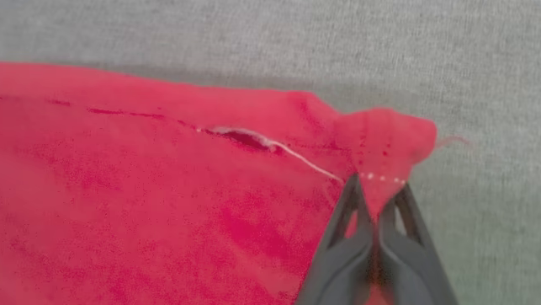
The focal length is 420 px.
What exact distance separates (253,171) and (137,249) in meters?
0.054

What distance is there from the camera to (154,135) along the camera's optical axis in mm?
194

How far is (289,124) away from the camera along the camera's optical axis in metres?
0.178

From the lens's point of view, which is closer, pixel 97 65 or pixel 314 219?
pixel 314 219

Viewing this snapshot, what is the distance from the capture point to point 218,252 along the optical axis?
175 millimetres

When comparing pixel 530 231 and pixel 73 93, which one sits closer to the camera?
pixel 530 231

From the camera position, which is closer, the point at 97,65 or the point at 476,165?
the point at 476,165

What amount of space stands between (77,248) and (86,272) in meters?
0.010

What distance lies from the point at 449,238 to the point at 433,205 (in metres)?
0.014

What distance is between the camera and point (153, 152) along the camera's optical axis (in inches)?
7.56

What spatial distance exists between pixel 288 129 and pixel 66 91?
0.105 meters

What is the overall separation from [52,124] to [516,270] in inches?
8.20

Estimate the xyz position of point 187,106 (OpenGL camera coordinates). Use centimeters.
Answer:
(-3.5, 2.0, -19.2)

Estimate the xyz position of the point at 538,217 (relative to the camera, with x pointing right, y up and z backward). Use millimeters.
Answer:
(109, -28, -154)

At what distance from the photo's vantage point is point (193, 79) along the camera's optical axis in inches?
8.14

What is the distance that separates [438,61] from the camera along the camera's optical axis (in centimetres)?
18.0

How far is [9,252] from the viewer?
19.7 cm

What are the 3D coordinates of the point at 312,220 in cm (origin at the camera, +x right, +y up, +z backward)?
(1.7, -2.6, -16.6)

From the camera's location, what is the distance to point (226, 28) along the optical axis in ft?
0.695

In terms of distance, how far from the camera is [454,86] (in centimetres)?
17.5
